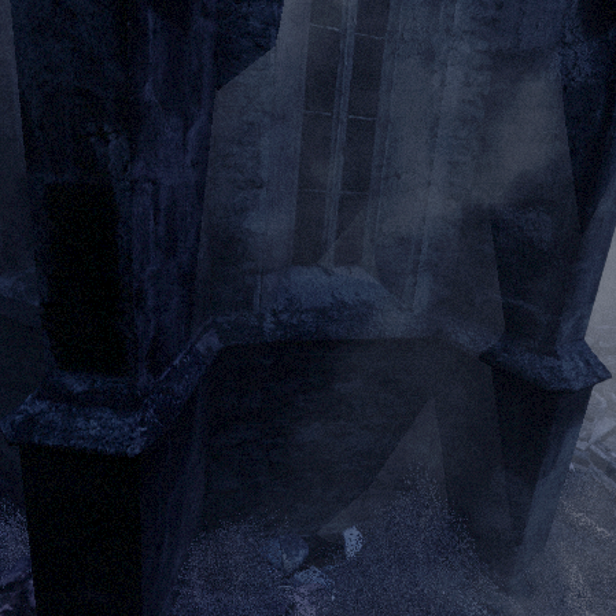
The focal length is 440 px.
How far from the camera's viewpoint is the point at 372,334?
3.85 meters

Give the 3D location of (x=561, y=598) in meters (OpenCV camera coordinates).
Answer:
(2.19, 2.49, 3.90)

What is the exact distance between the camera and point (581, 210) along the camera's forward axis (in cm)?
304

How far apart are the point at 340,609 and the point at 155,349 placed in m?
2.70

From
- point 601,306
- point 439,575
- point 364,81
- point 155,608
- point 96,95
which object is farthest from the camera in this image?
point 601,306

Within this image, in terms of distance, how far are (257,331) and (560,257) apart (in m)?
2.38

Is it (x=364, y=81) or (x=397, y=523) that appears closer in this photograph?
(x=364, y=81)

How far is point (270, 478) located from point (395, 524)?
1382 mm

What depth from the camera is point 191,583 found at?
3663mm

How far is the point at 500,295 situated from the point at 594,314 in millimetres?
11245

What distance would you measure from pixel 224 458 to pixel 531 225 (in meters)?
3.12

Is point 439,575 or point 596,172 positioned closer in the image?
point 596,172

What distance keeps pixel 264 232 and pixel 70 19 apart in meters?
1.89

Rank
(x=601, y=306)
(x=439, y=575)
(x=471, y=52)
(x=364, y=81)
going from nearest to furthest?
(x=471, y=52) → (x=364, y=81) → (x=439, y=575) → (x=601, y=306)

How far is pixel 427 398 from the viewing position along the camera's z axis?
4176 mm

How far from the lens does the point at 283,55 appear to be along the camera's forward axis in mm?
3149

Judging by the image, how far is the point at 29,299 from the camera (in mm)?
3952

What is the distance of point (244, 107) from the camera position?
3122 mm

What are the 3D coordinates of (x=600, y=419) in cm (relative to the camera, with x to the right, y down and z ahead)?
(470, 177, 710)

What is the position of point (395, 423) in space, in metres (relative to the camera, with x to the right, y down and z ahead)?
(0.82, 1.06, 4.14)

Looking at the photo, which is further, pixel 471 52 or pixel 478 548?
pixel 478 548

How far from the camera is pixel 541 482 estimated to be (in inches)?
143

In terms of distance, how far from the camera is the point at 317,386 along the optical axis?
12.5 feet
